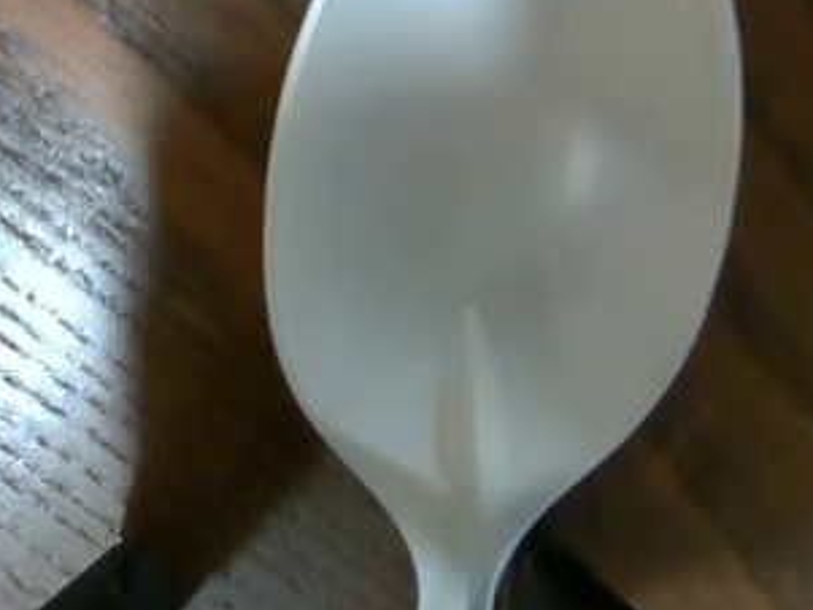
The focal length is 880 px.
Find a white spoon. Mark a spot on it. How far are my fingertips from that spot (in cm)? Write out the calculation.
Where the fingertips would meet: at (318, 592), depth ≈ 9.5 cm
White spoon: at (511, 130), depth ≈ 7.6 cm
Ahead = object depth - fingertip depth = 7.6 - 9.5 = -1.9 cm
Right of the fingertips ≈ 1.7 cm
Down from the fingertips ≈ -4.7 cm
Total distance = √(ahead² + right² + down²) = √((-1.9)² + 1.7² + (-4.7)²) = 5.3 cm
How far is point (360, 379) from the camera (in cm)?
8.3
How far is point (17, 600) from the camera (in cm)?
9.8
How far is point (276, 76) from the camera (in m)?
0.078
